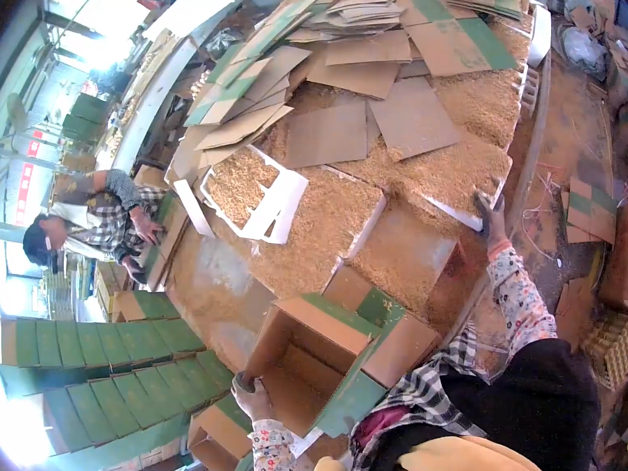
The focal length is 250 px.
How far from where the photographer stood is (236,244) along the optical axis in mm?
763

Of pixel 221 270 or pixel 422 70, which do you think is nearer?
pixel 422 70

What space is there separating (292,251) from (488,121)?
23.84 inches

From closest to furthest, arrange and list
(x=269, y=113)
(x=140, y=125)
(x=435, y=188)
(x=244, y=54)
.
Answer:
1. (x=435, y=188)
2. (x=269, y=113)
3. (x=244, y=54)
4. (x=140, y=125)

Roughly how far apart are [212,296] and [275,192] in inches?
21.59

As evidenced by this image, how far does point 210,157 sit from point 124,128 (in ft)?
6.799

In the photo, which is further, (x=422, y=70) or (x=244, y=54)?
(x=244, y=54)

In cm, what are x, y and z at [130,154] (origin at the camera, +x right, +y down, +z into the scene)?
(-172.9, -75.7, 178.9)

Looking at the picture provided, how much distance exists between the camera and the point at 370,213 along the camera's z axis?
0.573 metres

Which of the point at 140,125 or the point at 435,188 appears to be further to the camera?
the point at 140,125

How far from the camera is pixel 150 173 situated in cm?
219.4

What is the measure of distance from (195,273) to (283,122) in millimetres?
660

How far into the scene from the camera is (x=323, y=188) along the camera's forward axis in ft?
2.052

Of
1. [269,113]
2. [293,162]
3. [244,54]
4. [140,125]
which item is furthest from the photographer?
[140,125]

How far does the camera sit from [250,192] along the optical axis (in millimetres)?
548

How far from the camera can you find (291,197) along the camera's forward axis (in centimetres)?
60.3

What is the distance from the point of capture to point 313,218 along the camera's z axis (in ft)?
2.056

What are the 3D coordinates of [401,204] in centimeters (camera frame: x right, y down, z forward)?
(22.4, -8.0, 60.8)

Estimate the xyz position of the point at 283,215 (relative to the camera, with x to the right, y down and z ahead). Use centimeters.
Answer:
(-7.5, -5.0, 60.7)

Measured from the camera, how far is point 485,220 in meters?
0.413

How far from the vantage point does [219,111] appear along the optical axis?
0.641 m

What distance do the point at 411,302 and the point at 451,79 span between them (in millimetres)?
604

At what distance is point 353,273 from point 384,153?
298 millimetres
